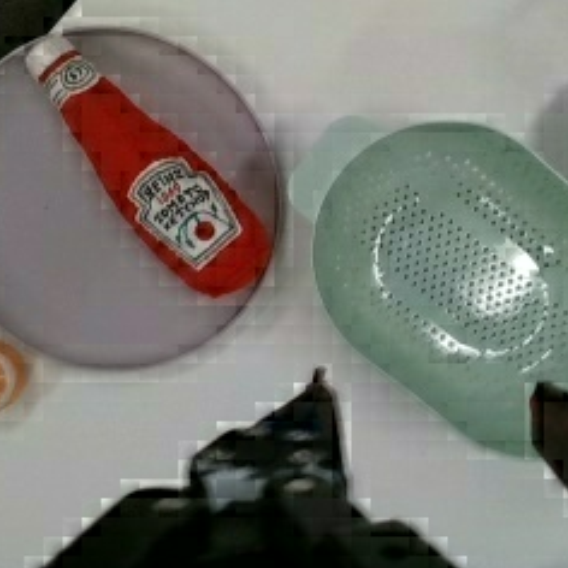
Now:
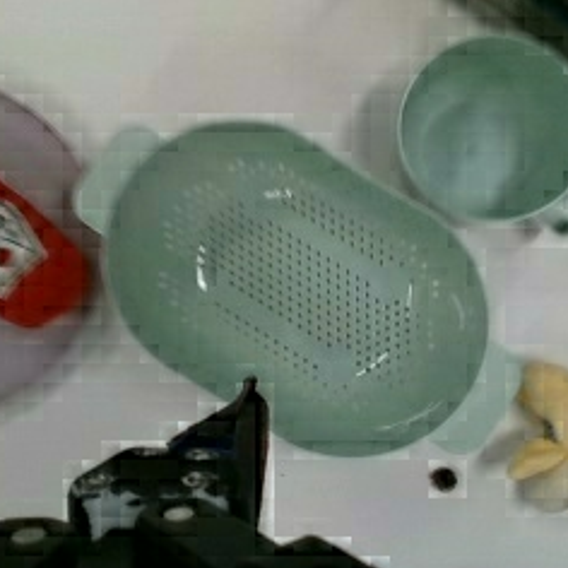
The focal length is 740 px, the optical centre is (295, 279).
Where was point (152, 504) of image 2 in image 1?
on the gripper
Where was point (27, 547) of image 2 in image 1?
on the gripper
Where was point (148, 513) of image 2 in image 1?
on the gripper
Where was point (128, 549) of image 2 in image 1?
on the gripper
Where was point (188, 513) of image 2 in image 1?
on the gripper
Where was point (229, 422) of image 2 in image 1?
on the gripper
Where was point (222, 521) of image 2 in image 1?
on the gripper
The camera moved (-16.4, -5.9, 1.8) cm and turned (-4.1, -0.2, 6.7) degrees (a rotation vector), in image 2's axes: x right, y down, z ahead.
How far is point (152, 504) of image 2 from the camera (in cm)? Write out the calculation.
Same point in image 1: it moves with the camera, so can't triangulate
Depth by eye ~ 10.5 cm
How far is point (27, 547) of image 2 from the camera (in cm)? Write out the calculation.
Same point in image 1: it moves with the camera, so can't triangulate
Depth by eye ~ 9.3 cm
